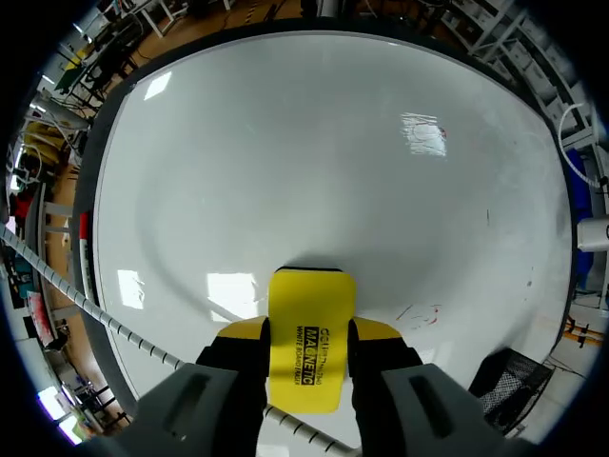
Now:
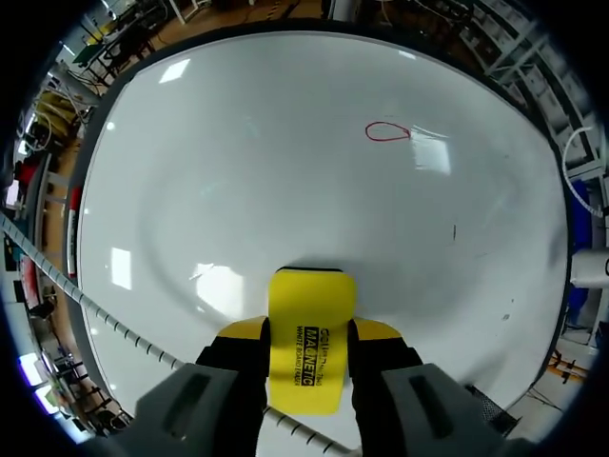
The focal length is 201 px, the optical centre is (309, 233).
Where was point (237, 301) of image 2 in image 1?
hidden
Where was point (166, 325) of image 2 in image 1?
hidden
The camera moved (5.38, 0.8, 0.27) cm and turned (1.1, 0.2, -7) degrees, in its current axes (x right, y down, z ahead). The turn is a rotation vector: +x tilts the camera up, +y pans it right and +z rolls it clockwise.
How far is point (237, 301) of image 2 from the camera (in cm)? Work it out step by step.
In image 1: hidden, so can't triangulate
Estimated depth: about 13.2 cm
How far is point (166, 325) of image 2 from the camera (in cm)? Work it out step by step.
In image 1: hidden, so can't triangulate
Estimated depth: about 13.0 cm
